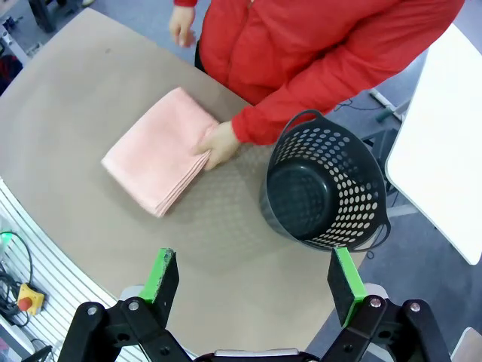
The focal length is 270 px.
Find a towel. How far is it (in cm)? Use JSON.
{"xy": [158, 148], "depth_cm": 58.9}
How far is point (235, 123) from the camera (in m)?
0.55
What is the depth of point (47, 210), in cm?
58.0
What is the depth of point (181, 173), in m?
0.59
